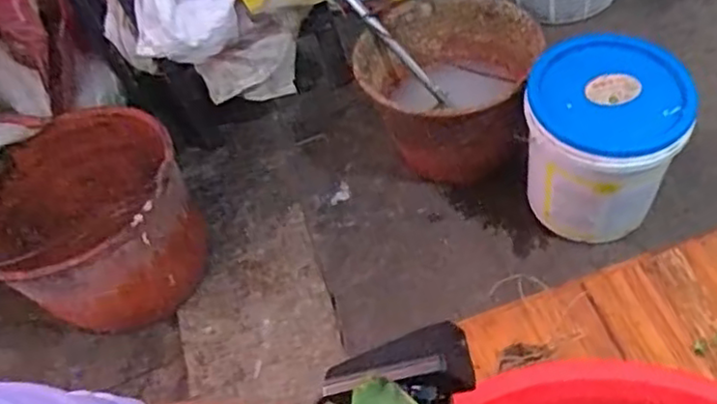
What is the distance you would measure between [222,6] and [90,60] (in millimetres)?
320

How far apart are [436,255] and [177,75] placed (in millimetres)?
602

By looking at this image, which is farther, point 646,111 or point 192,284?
point 192,284

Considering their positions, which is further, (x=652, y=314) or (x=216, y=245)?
(x=216, y=245)

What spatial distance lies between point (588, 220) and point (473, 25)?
0.470 metres

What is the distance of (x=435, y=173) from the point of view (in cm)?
127.2

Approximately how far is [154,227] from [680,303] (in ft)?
2.682

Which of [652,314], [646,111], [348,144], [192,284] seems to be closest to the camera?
[652,314]

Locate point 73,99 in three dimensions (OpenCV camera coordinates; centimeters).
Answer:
(-51.7, -18.9, 134.4)

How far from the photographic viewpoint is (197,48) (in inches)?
46.77

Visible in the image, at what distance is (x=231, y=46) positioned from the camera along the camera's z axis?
1.313 meters

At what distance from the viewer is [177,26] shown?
1127 millimetres

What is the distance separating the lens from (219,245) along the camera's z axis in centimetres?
128.5

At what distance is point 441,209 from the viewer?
1.237 metres

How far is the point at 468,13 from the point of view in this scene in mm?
1290

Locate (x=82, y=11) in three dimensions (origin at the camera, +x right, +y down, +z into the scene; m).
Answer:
(-0.467, -0.328, 1.256)

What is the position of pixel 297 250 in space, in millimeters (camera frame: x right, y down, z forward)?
(-108, 91, 1259)

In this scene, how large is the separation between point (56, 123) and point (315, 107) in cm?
52.6

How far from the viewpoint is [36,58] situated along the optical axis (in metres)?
1.254

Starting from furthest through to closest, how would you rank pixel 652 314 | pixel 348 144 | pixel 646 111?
pixel 348 144 > pixel 646 111 > pixel 652 314

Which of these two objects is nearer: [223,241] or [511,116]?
[511,116]

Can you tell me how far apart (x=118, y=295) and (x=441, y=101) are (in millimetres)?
682

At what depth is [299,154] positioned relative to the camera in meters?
1.472
